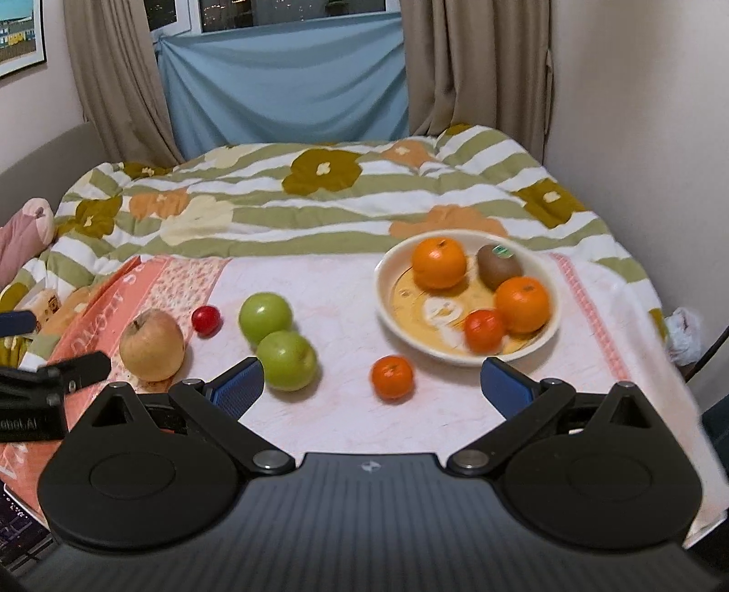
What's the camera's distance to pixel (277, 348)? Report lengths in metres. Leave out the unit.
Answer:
0.272
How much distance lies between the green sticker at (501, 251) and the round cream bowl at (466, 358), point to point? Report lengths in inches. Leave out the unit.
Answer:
5.9
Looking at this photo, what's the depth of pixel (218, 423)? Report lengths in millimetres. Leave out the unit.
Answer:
69
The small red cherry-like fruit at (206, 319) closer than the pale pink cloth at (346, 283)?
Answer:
yes
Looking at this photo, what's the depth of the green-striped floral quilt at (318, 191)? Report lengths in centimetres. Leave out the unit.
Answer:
95.3
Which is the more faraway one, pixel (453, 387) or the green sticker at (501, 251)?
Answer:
green sticker at (501, 251)
